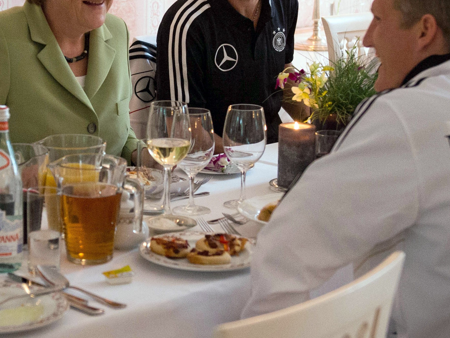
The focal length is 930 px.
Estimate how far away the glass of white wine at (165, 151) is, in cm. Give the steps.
Edges: (177, 101), (164, 216)
Physical span ~ 24.8 cm
Apparent span = sqrt((177 - 164)**2 + (216 - 101)**2) = 116 px
Depth = focal length * physical span / apparent span = 930 * 24.8 / 116 = 198.8 cm
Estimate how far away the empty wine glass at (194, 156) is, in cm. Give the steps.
Edges: (200, 108), (191, 214)
Physical span ~ 23.4 cm
Apparent span = sqrt((200 - 191)**2 + (214 - 108)**2) = 106 px
Depth = focal length * physical span / apparent span = 930 * 23.4 / 106 = 205.3 cm
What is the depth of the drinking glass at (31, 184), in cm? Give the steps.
Edges: (16, 143), (26, 245)
Physical span ~ 19.7 cm
Apparent span = sqrt((26 - 16)**2 + (245 - 143)**2) = 102 px
Depth = focal length * physical span / apparent span = 930 * 19.7 / 102 = 179.6 cm
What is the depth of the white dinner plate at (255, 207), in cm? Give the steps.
Edges: (282, 193), (262, 225)
Physical span ~ 8.2 cm
Apparent span = sqrt((282 - 262)**2 + (225 - 193)**2) = 38 px
Depth = focal length * physical span / apparent span = 930 * 8.2 / 38 = 200.7 cm
